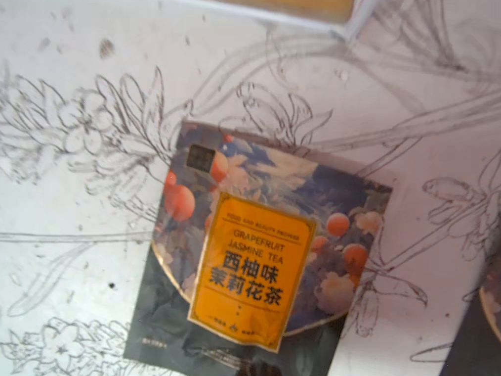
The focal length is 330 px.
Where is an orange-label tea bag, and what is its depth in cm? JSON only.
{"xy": [257, 250], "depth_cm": 12.4}
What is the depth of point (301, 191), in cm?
12.2
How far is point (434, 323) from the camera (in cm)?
13.0
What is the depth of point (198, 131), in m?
0.12
